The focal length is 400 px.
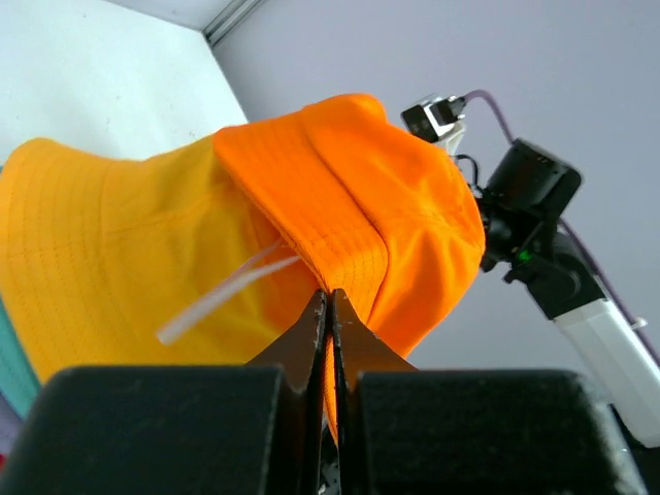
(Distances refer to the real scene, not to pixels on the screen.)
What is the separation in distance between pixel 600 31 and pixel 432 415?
767 mm

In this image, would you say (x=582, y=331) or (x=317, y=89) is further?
(x=317, y=89)

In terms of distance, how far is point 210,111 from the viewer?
0.71 meters

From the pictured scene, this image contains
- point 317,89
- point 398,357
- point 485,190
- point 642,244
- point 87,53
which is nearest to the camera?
point 398,357

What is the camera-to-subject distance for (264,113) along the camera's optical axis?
858 mm

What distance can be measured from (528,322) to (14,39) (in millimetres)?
849

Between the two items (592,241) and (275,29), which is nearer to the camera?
(592,241)

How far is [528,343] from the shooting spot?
2.413 ft

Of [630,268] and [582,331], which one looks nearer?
[582,331]

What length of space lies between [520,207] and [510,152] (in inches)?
2.15

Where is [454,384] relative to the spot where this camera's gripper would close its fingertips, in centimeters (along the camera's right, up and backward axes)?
(1.2, 0.6, 11.7)

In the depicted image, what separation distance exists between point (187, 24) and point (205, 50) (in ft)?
0.18

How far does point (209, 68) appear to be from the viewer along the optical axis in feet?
2.53

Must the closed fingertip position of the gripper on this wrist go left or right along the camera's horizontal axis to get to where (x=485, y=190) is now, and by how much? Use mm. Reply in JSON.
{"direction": "right", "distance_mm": 143}

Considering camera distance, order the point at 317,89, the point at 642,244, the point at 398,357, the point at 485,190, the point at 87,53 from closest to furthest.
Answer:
the point at 398,357 < the point at 485,190 < the point at 87,53 < the point at 642,244 < the point at 317,89

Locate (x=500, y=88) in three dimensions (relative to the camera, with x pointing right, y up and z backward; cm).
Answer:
(27.9, 26.6, -67.1)

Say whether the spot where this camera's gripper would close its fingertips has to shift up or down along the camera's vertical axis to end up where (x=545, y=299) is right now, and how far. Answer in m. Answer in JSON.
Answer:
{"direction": "down", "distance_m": 0.034}

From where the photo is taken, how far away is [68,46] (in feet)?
1.64

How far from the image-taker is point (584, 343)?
1.283 feet

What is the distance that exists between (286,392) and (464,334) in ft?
2.64

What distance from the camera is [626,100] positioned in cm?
60.5

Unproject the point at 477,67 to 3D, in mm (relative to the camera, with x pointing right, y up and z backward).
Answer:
(243, 304, -677)

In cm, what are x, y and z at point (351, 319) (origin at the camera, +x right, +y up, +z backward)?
(0.5, -2.0, -11.2)

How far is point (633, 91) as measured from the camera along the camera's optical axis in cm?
59.8

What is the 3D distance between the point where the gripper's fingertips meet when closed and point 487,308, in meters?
0.68

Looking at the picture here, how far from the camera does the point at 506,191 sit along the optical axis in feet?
1.18

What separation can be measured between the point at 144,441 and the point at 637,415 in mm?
509
